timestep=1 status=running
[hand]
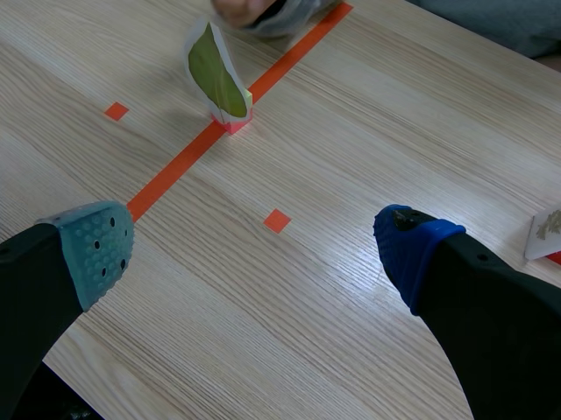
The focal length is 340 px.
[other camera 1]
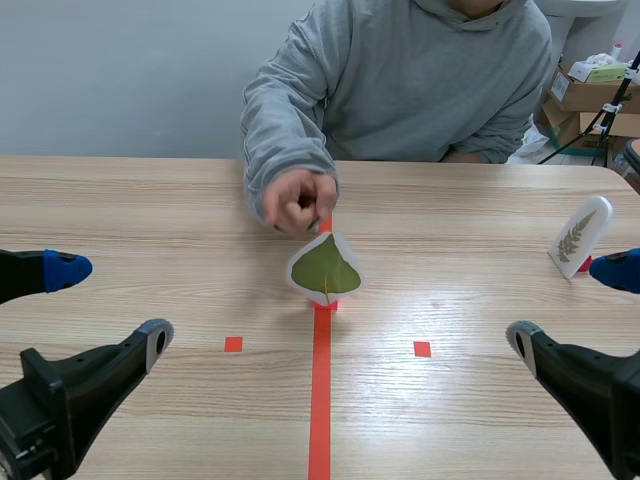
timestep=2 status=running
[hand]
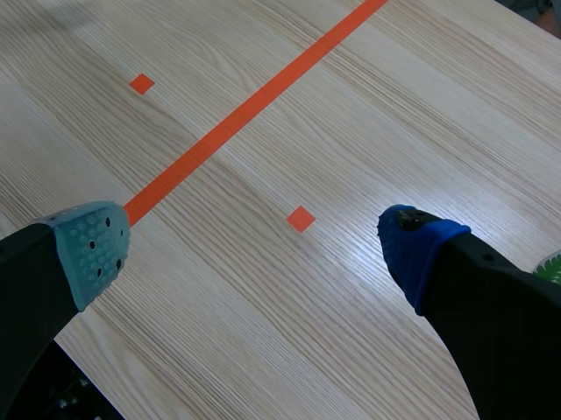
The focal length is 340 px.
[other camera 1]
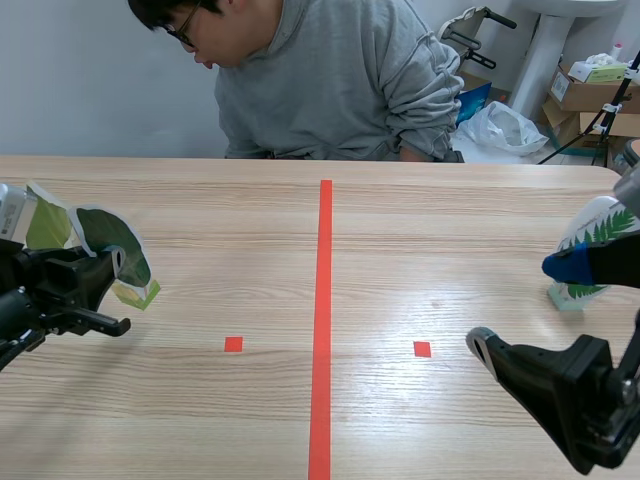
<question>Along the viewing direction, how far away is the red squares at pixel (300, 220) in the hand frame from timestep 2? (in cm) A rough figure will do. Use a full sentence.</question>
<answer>The z-distance from the camera to the red squares at pixel (300, 220) in the hand frame from timestep 2 is 32 centimetres.</answer>
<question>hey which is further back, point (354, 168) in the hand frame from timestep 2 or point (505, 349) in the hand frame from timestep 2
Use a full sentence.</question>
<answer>As for point (354, 168) in the hand frame from timestep 2 and point (505, 349) in the hand frame from timestep 2, the farther away is point (354, 168) in the hand frame from timestep 2.</answer>
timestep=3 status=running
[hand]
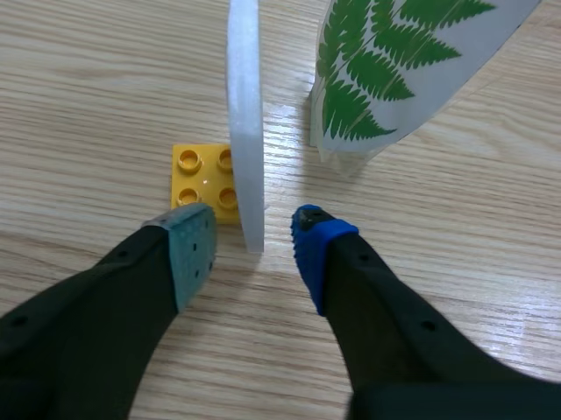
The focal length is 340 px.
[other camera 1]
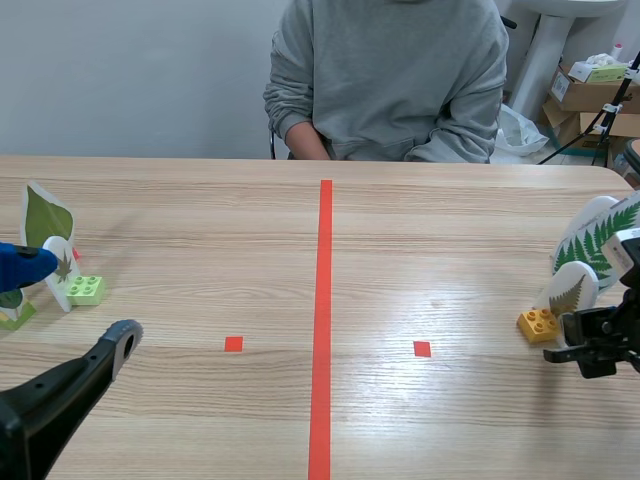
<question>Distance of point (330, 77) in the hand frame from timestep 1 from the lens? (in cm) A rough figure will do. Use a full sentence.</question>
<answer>The estimated depth of point (330, 77) in the hand frame from timestep 1 from the camera is 42 centimetres.</answer>
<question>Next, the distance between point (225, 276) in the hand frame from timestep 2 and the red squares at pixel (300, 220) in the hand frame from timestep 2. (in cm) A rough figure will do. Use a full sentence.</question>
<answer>A straight line from point (225, 276) in the hand frame from timestep 2 to the red squares at pixel (300, 220) in the hand frame from timestep 2 would be 8 centimetres long.</answer>
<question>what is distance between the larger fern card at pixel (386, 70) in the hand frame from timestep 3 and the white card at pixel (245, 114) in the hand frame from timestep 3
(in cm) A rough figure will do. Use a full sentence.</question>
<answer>The 3D distance between the larger fern card at pixel (386, 70) in the hand frame from timestep 3 and the white card at pixel (245, 114) in the hand frame from timestep 3 comes to 5 centimetres.</answer>
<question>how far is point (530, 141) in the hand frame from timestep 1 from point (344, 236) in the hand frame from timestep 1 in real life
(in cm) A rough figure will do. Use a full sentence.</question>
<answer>The actual distance between point (344, 236) in the hand frame from timestep 1 and point (530, 141) in the hand frame from timestep 1 is close to 26 centimetres.</answer>
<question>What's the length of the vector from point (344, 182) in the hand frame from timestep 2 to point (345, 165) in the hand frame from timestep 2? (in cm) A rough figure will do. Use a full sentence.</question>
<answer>The straight-line distance between point (344, 182) in the hand frame from timestep 2 and point (345, 165) in the hand frame from timestep 2 is 2 centimetres.</answer>
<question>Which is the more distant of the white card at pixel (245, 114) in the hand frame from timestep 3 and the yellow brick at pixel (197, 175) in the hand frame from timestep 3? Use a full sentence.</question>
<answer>Depth comparison of the white card at pixel (245, 114) in the hand frame from timestep 3 and the yellow brick at pixel (197, 175) in the hand frame from timestep 3: the farther is the yellow brick.</answer>
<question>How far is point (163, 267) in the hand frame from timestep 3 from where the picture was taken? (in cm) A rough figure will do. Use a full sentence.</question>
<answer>From where the picture was taken, point (163, 267) in the hand frame from timestep 3 is about 8 centimetres away.</answer>
